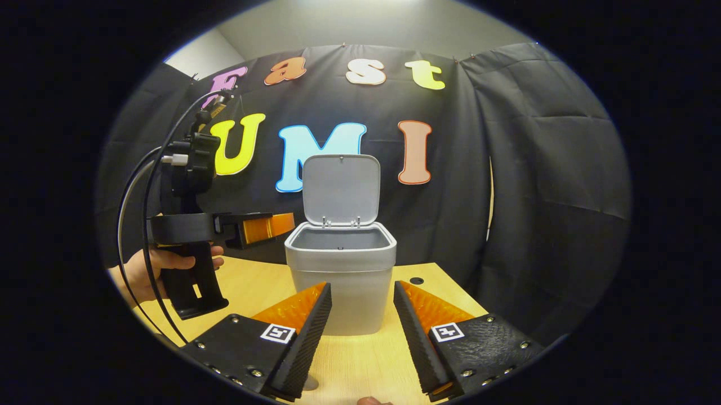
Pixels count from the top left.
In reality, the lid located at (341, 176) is 7.6 in wide.
